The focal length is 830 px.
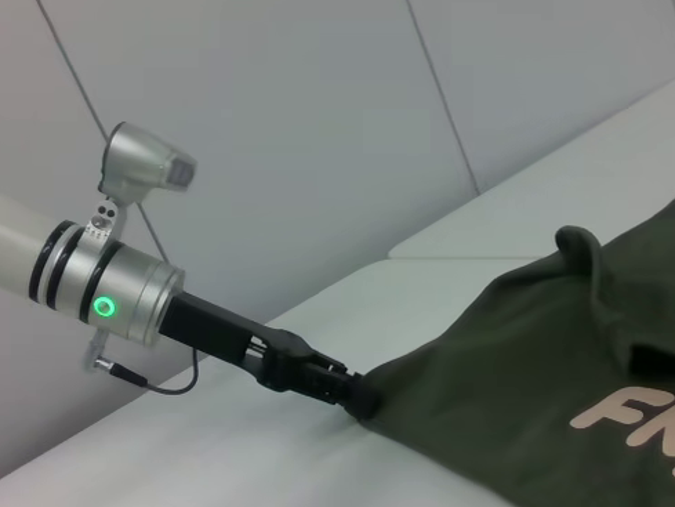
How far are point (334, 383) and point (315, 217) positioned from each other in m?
0.470

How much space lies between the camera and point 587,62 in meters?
1.160

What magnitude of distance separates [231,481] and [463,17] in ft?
2.366

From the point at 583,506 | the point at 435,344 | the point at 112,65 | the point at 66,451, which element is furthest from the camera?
the point at 112,65

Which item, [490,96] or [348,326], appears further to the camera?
[490,96]

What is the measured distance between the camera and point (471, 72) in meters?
1.079

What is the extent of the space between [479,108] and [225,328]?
659 mm

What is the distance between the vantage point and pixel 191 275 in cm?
93.0

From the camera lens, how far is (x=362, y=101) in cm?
101.3

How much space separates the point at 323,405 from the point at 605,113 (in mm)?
747

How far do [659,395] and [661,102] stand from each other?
0.793 m

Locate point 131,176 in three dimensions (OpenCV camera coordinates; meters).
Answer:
(-0.126, -0.047, 0.513)

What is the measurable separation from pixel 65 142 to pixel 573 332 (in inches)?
22.36

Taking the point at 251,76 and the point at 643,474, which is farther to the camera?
the point at 251,76

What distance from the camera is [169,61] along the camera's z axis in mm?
911

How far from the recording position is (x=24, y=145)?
85.2cm

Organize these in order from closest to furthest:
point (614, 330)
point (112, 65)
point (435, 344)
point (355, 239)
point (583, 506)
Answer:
point (583, 506) < point (614, 330) < point (435, 344) < point (112, 65) < point (355, 239)

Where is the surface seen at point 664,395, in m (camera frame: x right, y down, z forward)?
(0.167, 0.073, 0.432)

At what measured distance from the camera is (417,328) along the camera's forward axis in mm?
688

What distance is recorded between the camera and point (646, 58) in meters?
1.204

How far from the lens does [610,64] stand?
3.861ft

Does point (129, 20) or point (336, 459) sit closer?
point (336, 459)

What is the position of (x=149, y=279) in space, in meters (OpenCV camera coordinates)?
(-0.115, 0.016, 0.511)
